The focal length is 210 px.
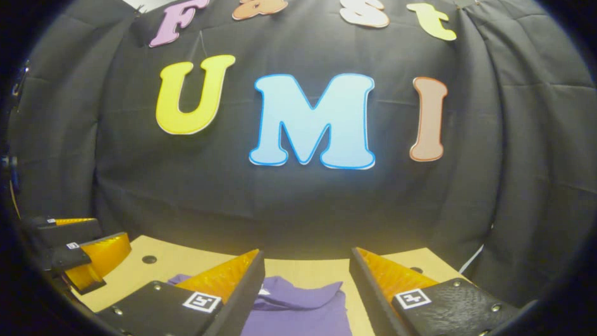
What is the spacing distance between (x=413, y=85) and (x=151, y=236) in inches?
45.32

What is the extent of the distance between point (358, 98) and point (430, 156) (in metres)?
0.31

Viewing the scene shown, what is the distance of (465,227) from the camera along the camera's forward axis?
0.54 m

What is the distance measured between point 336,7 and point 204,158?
0.78 m

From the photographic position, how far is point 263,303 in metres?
0.35

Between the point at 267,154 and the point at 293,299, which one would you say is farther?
the point at 267,154

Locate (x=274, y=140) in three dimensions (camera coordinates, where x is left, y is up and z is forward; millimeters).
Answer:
(66, 85, 557)

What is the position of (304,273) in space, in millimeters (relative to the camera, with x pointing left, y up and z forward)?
(-14, -345, 511)

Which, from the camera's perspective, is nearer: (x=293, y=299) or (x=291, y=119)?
(x=293, y=299)

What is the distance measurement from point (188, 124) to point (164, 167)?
18.9 cm

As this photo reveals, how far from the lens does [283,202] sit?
57.0 cm

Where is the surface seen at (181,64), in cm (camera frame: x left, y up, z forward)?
(43.2, 41.8, 55.8)

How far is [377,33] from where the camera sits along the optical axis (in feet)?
1.70

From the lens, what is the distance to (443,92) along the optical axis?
0.51 m

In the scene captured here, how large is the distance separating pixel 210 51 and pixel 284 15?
0.31 metres

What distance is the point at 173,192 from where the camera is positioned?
23.19 inches

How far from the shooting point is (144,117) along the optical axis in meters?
0.57

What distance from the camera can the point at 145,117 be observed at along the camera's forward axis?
569 mm

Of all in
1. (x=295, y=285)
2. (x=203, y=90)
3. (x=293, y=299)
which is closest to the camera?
(x=293, y=299)

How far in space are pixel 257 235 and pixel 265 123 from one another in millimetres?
381

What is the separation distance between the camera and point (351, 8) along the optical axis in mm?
520

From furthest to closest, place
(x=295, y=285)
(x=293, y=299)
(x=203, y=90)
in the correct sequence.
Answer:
(x=203, y=90) → (x=295, y=285) → (x=293, y=299)

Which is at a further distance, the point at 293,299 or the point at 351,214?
the point at 351,214
